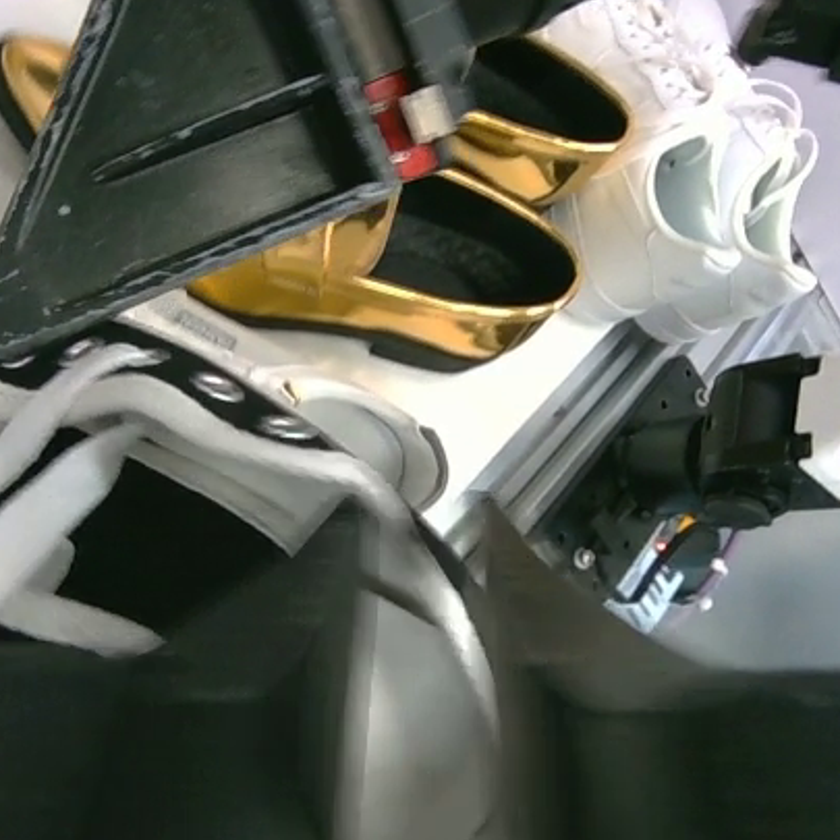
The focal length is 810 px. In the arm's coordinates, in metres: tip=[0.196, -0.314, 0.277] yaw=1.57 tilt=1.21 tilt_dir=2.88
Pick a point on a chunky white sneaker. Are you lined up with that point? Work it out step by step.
Chunky white sneaker: pixel (644, 222)
Where the gripper would land if it went straight down: (95, 576)
Error right in the picture: about 0.270 m
Error up in the picture: about 0.208 m
Picture right, in the arm's axes = (cos(yaw), sin(yaw)) = (cos(1.57), sin(1.57)) = (0.001, 1.000)
Picture up, in the arm's axes = (-sin(yaw), cos(yaw)) = (-1.000, 0.001)
Move = error right * picture right + error up * picture up = 0.270 * (0.001, 1.000) + 0.208 * (-1.000, 0.001) = (-0.208, 0.270) m
Target = tip + move = (0.196, -0.314) + (-0.208, 0.270) = (-0.012, -0.044) m
Distance to move = sqrt((-0.208)^2 + 0.270^2) = 0.341 m
Lined up (within 0.02 m)? 0.341 >= 0.02, so no
